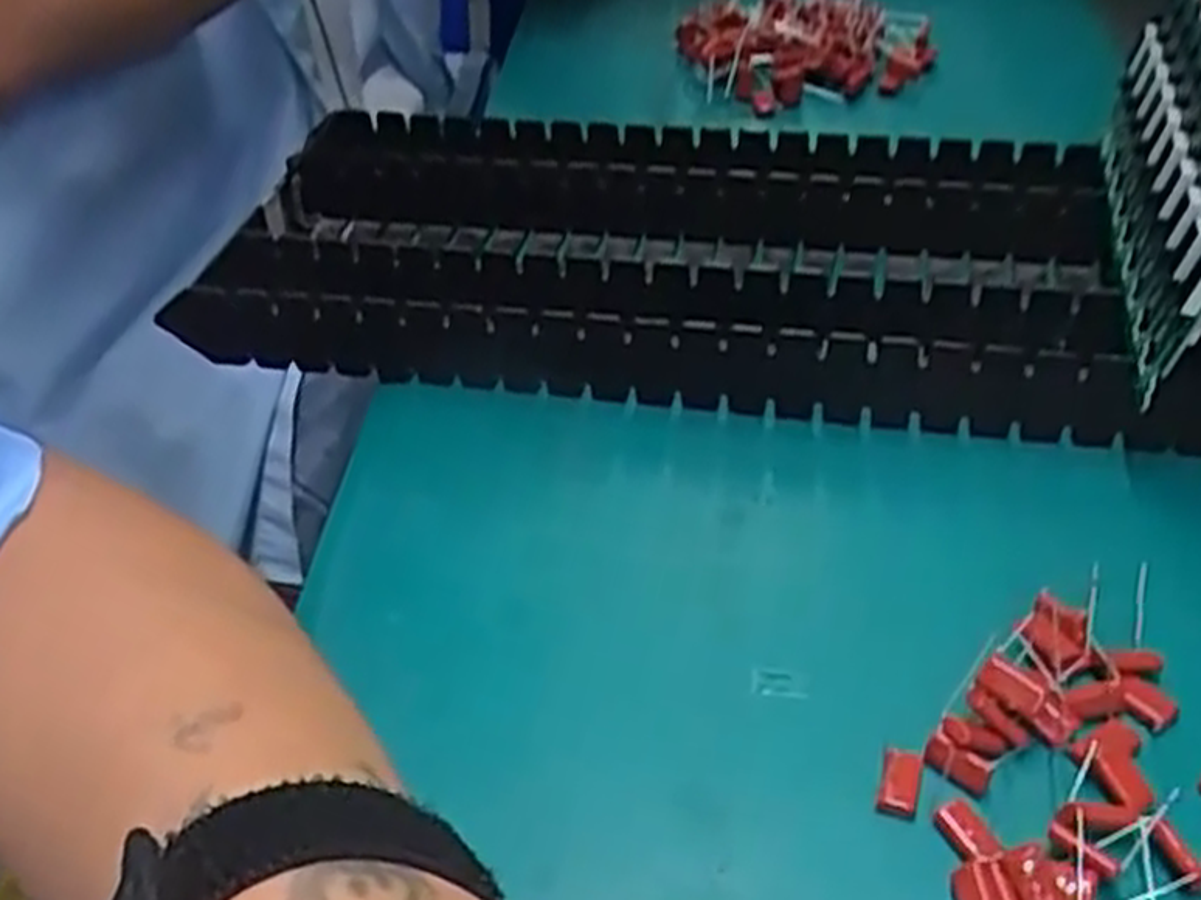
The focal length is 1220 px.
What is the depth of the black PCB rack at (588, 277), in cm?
44.1
